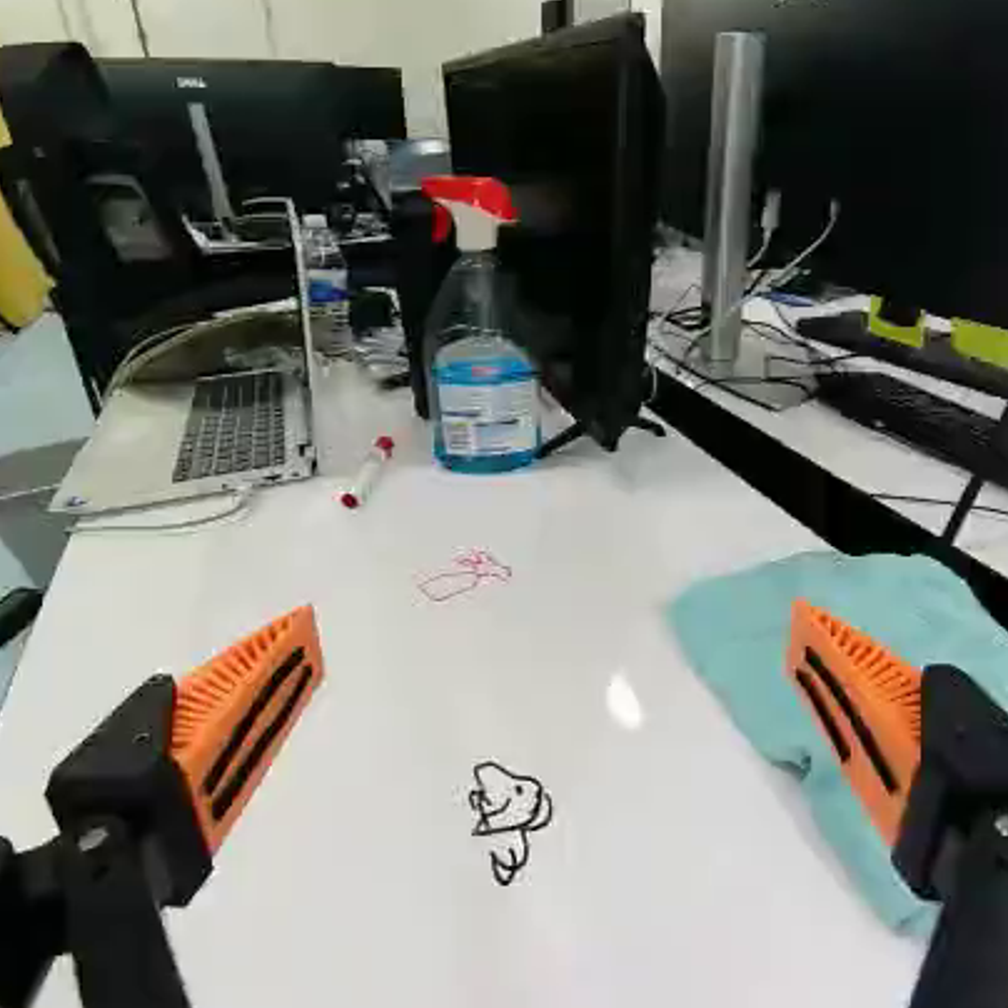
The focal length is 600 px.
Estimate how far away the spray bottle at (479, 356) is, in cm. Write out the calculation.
Actual size: about 26.5 cm
Edge pixels: (463, 177), (491, 473)
Size in the image = sqrt((491 - 463)^2 + (473 - 177)^2) = 297 px
Distance from the camera = focal length * actual size / size in the image = 600 * 26.5 / 297 = 53.5 cm
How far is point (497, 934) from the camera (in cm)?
26.1
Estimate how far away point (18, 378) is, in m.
2.639
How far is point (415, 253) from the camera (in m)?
0.590
